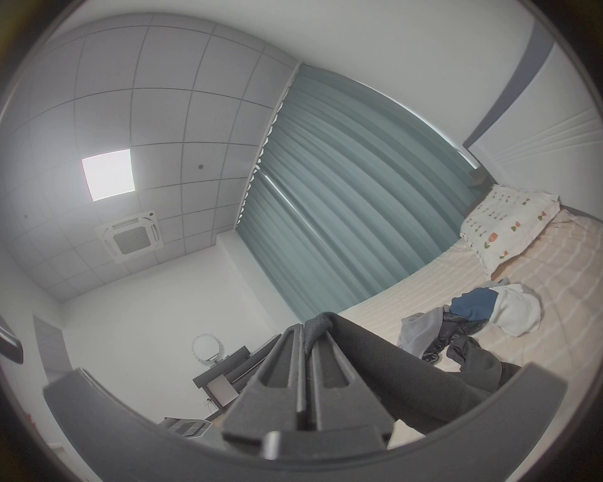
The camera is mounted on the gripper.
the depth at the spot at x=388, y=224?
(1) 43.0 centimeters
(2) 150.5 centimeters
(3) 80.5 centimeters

2

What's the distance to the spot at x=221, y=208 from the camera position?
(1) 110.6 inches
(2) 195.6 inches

1

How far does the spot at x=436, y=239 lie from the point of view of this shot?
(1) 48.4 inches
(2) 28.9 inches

1

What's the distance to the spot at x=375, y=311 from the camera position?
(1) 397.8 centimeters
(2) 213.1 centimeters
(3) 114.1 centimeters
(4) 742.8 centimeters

3

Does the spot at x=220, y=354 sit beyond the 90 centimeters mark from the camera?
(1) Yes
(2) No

1

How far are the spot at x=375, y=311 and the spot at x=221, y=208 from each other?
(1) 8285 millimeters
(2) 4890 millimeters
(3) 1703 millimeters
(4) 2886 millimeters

4

